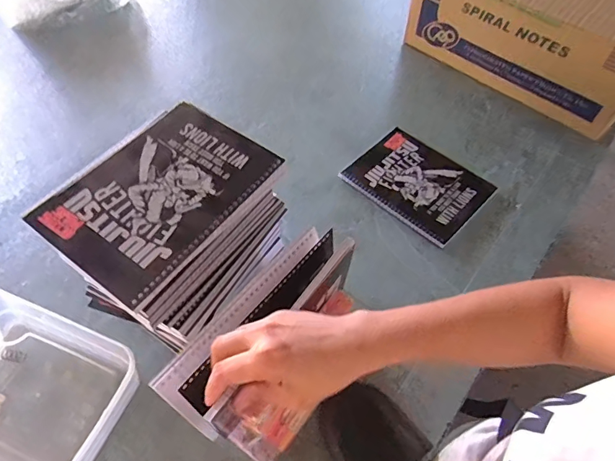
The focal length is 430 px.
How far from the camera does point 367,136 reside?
74.2 cm

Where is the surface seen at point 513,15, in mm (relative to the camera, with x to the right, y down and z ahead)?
(333, -349, 705)

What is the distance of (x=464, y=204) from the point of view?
0.658m

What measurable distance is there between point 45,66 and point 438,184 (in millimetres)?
805

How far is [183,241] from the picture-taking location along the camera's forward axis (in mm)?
377

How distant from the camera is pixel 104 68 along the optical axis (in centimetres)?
87.5

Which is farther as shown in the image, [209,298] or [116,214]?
[209,298]

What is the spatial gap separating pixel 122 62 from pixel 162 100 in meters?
0.168

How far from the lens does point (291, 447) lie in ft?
1.539

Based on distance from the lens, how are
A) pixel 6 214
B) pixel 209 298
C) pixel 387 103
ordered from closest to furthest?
1. pixel 209 298
2. pixel 6 214
3. pixel 387 103

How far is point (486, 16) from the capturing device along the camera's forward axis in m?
0.741

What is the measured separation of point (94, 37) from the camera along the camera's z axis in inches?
36.97

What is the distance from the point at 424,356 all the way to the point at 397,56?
26.72 inches

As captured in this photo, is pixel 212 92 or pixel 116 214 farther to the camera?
pixel 212 92

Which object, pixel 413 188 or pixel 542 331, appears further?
pixel 413 188

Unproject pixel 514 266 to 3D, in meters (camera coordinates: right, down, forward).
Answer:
(0.291, 0.051, 0.610)

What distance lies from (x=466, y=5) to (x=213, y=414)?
75.4cm

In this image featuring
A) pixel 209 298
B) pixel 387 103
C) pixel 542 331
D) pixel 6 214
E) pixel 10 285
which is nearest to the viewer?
pixel 542 331

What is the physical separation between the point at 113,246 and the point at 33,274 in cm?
30.6

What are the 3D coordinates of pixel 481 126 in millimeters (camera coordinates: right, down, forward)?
(299, -180, 748)

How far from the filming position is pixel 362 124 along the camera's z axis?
76.7 centimetres

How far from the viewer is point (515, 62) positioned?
765 mm

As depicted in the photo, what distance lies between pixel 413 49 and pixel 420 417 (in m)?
0.709
